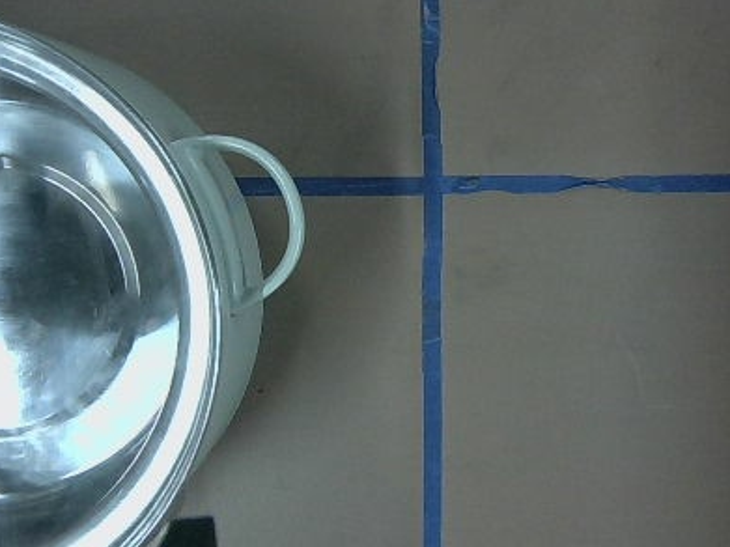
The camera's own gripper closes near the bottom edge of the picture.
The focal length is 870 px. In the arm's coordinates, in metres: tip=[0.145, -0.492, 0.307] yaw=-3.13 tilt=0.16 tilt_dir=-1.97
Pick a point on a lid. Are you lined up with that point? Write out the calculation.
Lid: at (15, 329)
Going straight down, the gripper lands at: (400, 347)
Error right in the image ≈ -0.187 m
Error up in the image ≈ 0.018 m
Image right, in the arm's axes = (cos(yaw), sin(yaw)) = (cos(-3.13), sin(-3.13)) = (-1.000, -0.012)
Image up, in the arm's axes = (-sin(yaw), cos(yaw)) = (0.012, -1.000)
Move = error right * image right + error up * image up = -0.187 * (-1.000, -0.012) + 0.018 * (0.012, -1.000) = (0.187, -0.016) m
Goal = tip + move = (0.145, -0.492) + (0.187, -0.016) = (0.332, -0.508) m
Distance to move = sqrt(0.187^2 + (-0.016)^2) = 0.188 m
Lined up (within 0.02 m)? 0.188 >= 0.02, so no
